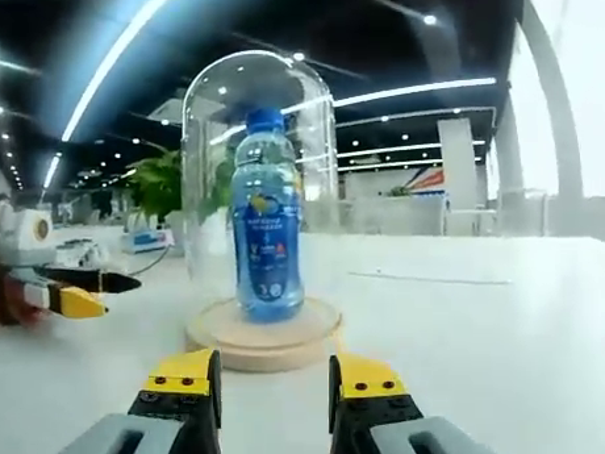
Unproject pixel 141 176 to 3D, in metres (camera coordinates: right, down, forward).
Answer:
(-0.360, -0.112, 0.542)

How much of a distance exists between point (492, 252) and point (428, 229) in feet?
1.796

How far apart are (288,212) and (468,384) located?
0.206 m

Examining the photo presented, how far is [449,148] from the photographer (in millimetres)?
4097

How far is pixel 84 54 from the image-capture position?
182.4 cm

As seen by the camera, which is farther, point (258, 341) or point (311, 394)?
point (258, 341)

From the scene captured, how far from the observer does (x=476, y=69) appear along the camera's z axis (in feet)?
8.784

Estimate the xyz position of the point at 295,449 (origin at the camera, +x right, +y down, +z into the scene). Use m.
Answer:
(0.000, 0.111, 0.106)

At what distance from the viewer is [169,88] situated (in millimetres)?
2933

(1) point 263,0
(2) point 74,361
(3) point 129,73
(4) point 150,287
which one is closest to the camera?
(2) point 74,361

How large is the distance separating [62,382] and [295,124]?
0.311 meters

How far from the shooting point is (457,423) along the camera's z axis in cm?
10.6

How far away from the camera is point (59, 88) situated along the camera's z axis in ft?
6.997

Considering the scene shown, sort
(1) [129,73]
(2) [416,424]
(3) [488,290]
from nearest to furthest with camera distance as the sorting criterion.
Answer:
(2) [416,424] < (3) [488,290] < (1) [129,73]

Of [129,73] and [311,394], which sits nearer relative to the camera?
[311,394]

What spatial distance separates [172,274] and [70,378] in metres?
0.387

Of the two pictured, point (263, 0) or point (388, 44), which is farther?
point (388, 44)

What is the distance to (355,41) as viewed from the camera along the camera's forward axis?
8.173 feet

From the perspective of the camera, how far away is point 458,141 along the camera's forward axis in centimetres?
399.8

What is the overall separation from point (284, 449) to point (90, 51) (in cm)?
338.8

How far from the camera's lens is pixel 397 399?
0.233 feet

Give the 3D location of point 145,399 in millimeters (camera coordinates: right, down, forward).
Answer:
(-45, 53, 61)

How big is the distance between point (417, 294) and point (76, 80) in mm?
3830
